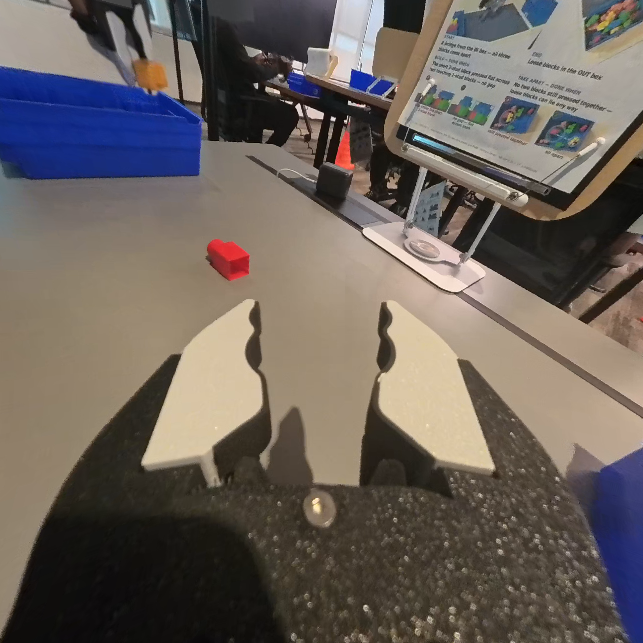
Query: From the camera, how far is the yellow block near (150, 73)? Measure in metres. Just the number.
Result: 0.44
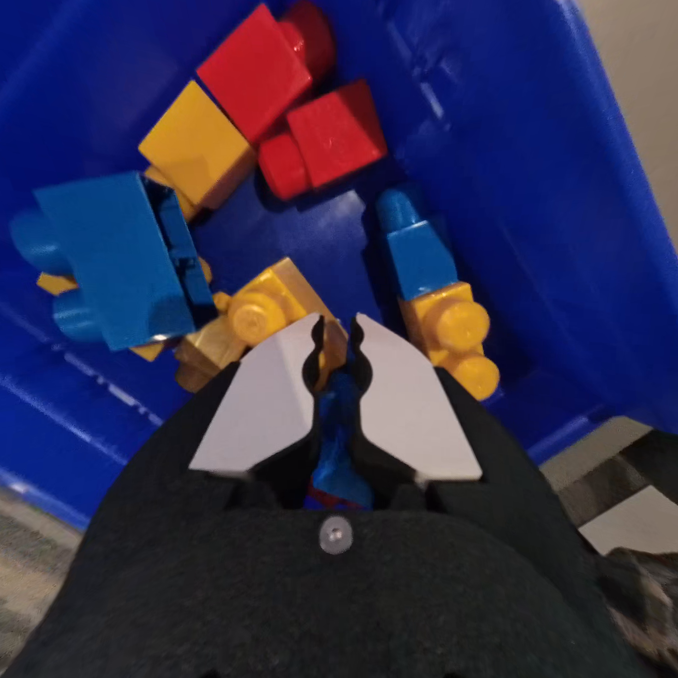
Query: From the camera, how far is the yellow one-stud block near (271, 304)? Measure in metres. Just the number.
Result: 0.13
